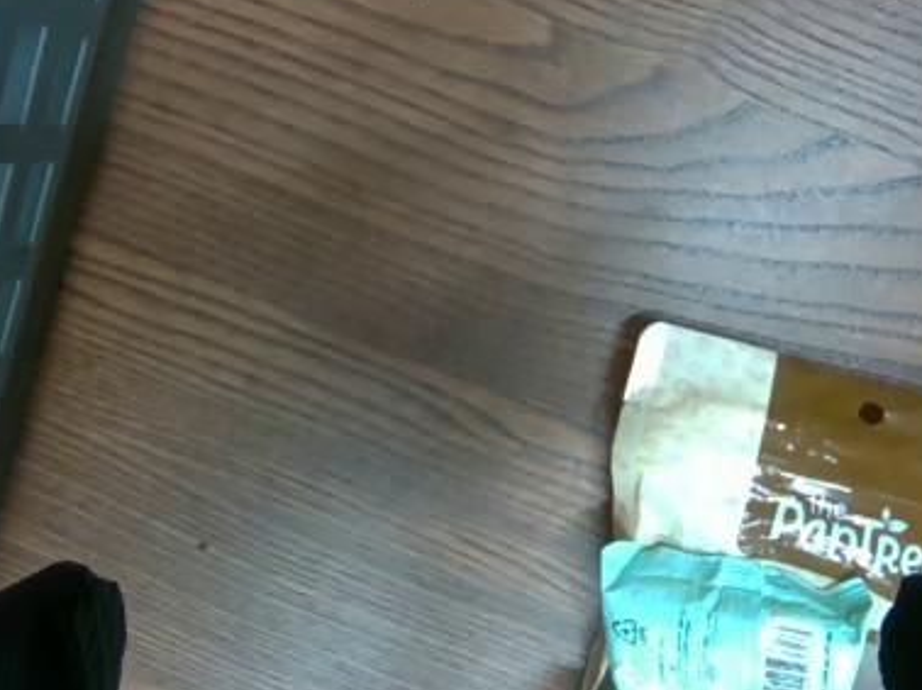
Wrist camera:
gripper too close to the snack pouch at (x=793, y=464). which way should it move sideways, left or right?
Left.
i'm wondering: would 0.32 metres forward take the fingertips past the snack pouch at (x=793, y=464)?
Yes.
